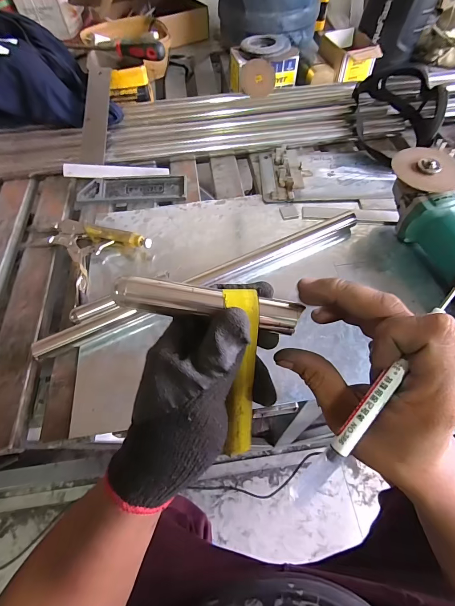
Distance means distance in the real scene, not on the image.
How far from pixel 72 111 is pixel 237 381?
0.635 m

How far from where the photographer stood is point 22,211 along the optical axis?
1.695ft

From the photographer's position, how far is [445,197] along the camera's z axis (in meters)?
0.398

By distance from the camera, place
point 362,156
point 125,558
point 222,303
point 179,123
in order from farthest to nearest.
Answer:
1. point 179,123
2. point 362,156
3. point 125,558
4. point 222,303

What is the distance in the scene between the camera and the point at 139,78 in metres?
0.608

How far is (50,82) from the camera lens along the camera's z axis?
0.568 meters

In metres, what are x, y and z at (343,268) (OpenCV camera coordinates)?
(0.166, -0.048, 0.437)

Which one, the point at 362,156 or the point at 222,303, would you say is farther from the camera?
the point at 362,156

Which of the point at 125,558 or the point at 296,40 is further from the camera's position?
the point at 296,40

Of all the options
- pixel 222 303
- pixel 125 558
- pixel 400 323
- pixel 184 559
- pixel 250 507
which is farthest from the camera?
pixel 250 507

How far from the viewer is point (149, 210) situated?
51.3 cm

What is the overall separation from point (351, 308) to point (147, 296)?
13.6 centimetres

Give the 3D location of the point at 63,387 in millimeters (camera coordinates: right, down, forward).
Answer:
(-187, 97, 351)

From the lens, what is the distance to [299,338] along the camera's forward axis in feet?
1.234

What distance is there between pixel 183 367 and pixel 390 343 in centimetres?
12.3

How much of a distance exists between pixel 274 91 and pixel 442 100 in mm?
313

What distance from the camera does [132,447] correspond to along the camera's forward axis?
216 mm

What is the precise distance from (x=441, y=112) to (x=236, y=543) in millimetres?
1193

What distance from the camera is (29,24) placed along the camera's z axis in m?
0.575

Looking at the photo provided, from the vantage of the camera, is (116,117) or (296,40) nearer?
(116,117)

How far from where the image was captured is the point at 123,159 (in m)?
0.563

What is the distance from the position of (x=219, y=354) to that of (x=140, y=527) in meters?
0.156

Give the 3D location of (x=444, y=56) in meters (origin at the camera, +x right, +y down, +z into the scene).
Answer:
(0.497, -0.563, 0.701)
